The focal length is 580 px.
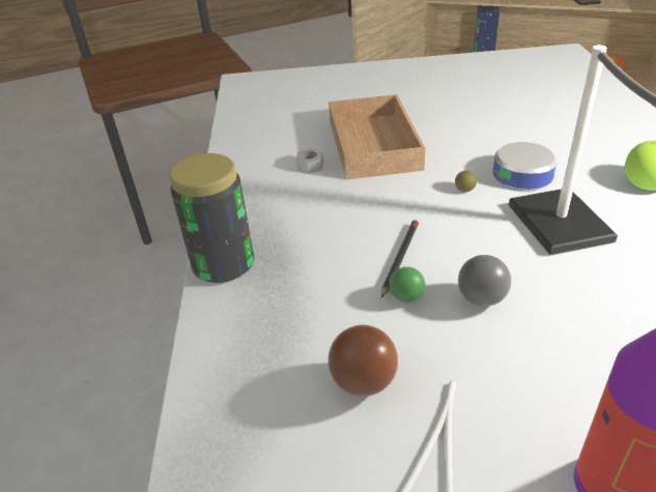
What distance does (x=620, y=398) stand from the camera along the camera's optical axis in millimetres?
394

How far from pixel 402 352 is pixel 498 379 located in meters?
0.10

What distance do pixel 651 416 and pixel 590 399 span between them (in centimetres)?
17.5

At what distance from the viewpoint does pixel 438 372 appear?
58.1 centimetres

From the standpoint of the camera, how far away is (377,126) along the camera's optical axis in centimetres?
98.9

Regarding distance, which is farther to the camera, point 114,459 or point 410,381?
point 114,459

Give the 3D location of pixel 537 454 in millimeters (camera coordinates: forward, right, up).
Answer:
(505, 181, -180)

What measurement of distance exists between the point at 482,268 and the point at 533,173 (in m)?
0.25

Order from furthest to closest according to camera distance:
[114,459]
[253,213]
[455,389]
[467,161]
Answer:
[114,459], [467,161], [253,213], [455,389]

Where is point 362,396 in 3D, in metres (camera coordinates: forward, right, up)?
(0.545, 0.032, -0.140)

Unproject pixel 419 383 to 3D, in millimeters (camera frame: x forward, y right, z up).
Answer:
(571, 89, -135)

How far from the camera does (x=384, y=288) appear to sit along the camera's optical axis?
0.67 meters

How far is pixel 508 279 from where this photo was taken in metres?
0.62

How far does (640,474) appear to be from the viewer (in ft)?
1.35

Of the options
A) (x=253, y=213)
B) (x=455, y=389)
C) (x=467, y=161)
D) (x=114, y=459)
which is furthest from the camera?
(x=114, y=459)

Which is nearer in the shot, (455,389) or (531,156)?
(455,389)

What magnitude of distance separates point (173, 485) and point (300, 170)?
516mm

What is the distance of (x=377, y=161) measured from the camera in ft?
2.81

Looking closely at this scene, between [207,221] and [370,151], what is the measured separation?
14.47 inches

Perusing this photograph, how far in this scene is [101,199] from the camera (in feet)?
6.57

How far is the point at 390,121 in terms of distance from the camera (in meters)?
1.00

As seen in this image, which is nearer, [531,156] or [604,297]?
[604,297]

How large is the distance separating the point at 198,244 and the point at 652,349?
0.46 meters
